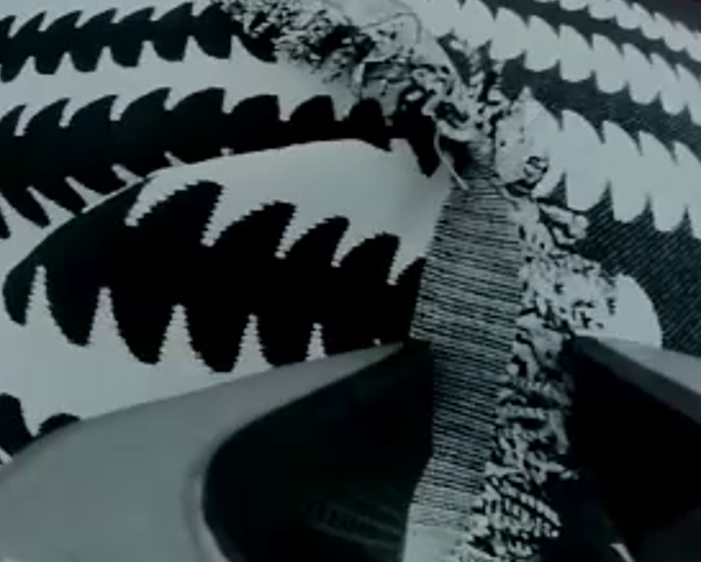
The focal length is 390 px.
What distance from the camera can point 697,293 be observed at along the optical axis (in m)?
0.10

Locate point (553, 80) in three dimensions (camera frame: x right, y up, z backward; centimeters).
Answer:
(7.6, 7.7, -12.4)

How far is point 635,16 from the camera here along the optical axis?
0.468 ft

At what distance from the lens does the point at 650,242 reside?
0.333 feet

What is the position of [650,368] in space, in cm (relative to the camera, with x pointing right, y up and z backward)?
(6.1, -2.4, -7.0)

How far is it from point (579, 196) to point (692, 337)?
0.194 feet

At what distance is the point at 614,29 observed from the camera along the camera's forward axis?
0.14 meters

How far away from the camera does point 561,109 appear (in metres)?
0.12

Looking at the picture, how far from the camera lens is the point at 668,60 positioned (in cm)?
12.8

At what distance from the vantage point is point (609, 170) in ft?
0.36

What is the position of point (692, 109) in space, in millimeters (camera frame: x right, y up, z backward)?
(150, 71, -117)

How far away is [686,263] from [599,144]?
0.05 metres

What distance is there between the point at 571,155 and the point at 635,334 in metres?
0.06

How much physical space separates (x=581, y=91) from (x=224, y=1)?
14.7cm

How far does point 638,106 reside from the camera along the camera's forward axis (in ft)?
0.39

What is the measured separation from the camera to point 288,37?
0.12 m

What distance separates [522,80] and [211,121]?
10.9 centimetres
